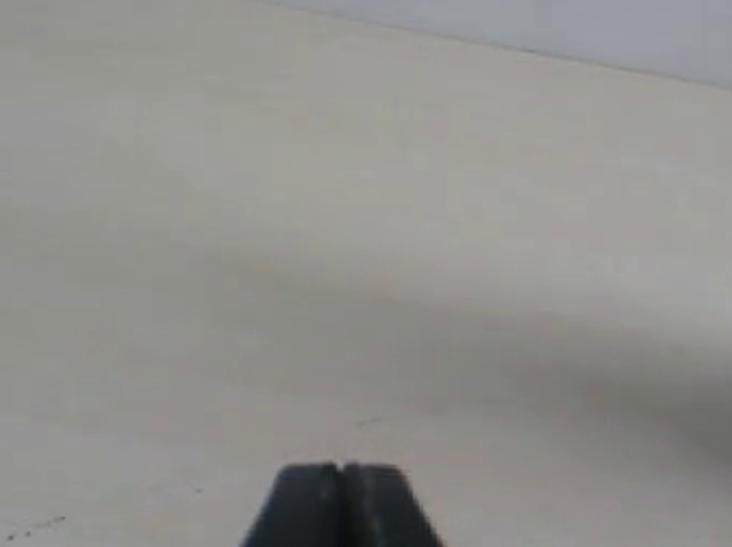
Can you tell how far point (120, 348) is from the camera? I'd say 393 mm.
distance from camera to point (66, 333)? Looks like 395 mm.
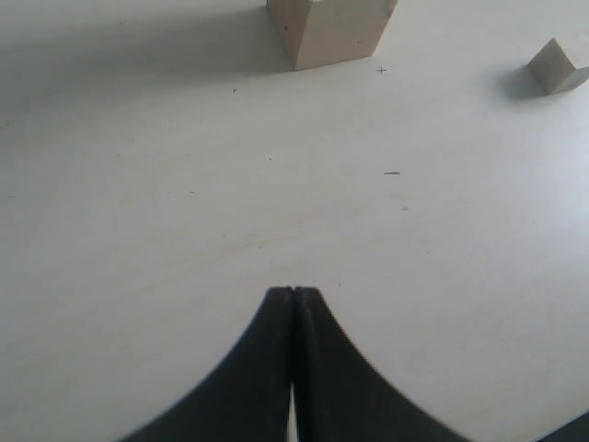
Can you tell how far point (572, 140) is from the camera? I'd say 416 mm.
distance from camera to point (548, 70)? Looks like 425 mm.
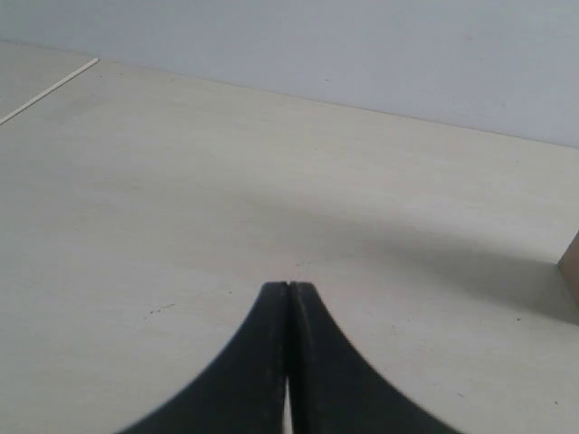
Can you tell how far point (49, 101) is from the camera? I'd say 555 mm.
distance from camera to point (165, 254)? Looks like 368 mm.
